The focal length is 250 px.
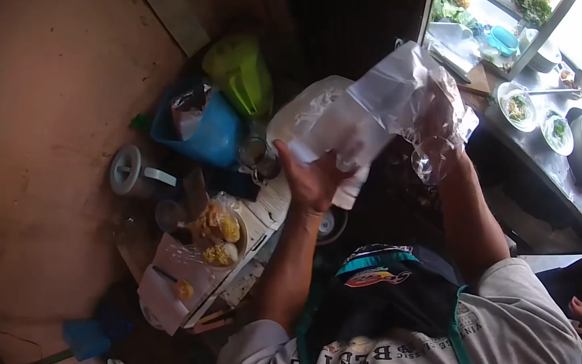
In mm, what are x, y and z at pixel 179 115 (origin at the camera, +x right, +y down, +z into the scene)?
(-269, -154, 535)

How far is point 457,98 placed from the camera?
282 mm

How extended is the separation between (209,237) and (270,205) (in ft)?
0.608

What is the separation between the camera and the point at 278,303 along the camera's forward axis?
408 mm

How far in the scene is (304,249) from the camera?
0.427 meters

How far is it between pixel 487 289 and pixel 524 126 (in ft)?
2.080

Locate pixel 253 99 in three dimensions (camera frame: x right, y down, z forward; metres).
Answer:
(-0.097, -0.202, 0.586)

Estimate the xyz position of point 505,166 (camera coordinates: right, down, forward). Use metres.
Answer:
(0.749, -0.050, 0.636)

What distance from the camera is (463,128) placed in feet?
0.906

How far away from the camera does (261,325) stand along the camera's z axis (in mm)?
340

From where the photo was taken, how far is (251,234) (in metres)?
0.677

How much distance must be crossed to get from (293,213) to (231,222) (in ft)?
0.730

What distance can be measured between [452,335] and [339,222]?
3.578 ft

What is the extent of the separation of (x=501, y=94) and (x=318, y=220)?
2.209ft

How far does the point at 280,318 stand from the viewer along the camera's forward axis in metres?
0.401

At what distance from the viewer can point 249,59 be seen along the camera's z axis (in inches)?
20.59

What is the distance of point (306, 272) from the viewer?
1.413 feet

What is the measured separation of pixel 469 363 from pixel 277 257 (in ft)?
1.136
